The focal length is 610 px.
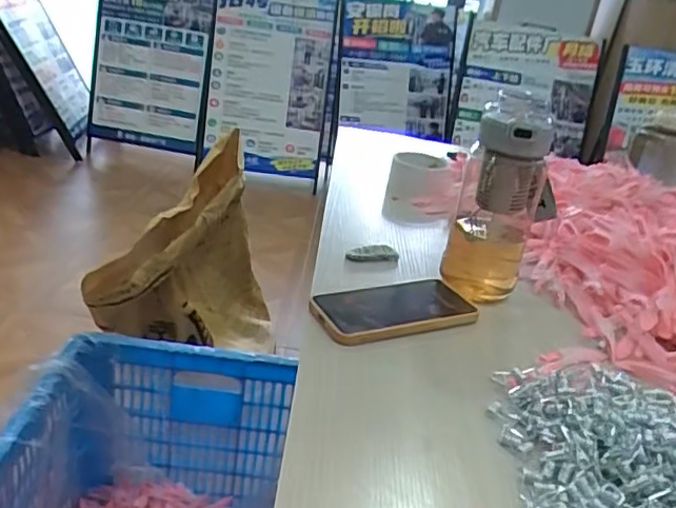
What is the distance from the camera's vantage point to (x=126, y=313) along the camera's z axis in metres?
1.287

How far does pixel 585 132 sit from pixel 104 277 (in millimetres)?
2200

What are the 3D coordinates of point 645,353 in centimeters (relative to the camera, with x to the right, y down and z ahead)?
(29.2, 9.4, 57.5)

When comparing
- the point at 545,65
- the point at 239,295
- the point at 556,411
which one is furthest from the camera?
the point at 545,65

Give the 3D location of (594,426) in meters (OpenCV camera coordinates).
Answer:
(0.182, 0.123, 0.433)

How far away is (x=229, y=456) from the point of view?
114.6cm

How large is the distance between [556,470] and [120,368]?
0.824 m

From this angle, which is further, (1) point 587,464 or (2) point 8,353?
(2) point 8,353

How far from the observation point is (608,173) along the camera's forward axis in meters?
0.889

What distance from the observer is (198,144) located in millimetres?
2817

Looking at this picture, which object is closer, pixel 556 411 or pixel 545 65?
pixel 556 411

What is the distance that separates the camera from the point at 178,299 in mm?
1315

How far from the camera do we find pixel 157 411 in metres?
1.101

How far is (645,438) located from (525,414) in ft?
0.269

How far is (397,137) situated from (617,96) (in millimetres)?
1522

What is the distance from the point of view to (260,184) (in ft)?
9.335

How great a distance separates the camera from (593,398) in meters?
0.454

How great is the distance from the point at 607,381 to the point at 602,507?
11.9cm

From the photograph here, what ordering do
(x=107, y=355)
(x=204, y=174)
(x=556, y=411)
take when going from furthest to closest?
(x=204, y=174)
(x=107, y=355)
(x=556, y=411)

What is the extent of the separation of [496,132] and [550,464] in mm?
306

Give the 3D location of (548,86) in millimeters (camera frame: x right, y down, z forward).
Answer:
(882, -701, 2554)

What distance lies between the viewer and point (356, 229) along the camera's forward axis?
77.2cm

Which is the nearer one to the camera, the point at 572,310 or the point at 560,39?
the point at 572,310
